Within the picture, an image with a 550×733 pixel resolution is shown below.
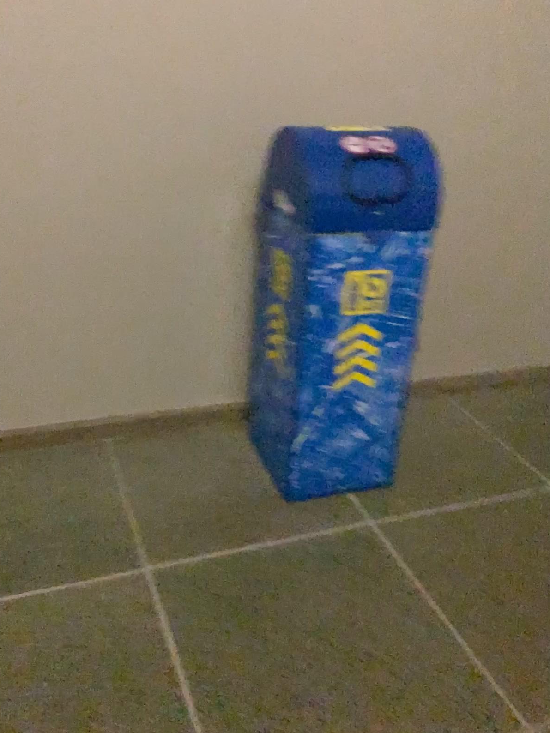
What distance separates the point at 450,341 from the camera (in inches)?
117

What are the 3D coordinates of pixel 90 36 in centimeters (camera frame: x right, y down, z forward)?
(-50, -90, 199)

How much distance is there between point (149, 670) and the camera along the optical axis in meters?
1.68

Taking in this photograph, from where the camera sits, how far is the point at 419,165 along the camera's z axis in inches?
78.1

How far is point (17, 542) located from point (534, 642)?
137 centimetres

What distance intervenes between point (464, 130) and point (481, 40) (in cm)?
29

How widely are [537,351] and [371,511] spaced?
1312 millimetres

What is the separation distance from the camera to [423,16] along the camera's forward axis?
2.31 m

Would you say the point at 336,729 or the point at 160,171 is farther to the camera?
the point at 160,171

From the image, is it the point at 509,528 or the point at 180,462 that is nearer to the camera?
the point at 509,528

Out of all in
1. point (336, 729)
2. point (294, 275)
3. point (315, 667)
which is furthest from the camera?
point (294, 275)

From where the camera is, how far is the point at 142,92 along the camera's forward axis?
6.89 feet

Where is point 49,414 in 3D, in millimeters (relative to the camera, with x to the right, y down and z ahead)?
(-752, 159, 2452)

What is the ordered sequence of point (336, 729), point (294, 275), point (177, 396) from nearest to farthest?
point (336, 729)
point (294, 275)
point (177, 396)

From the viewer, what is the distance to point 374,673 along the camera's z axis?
5.64 ft

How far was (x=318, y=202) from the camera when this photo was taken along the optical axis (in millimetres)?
1890

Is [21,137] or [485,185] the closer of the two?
[21,137]

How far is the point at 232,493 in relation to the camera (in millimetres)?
2287

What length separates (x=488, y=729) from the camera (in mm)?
1603

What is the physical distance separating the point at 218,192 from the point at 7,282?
0.70 meters

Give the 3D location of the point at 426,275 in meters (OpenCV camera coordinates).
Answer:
(0.57, -0.34, 2.78)

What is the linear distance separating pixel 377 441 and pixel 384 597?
0.53 m

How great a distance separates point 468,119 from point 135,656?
1994mm
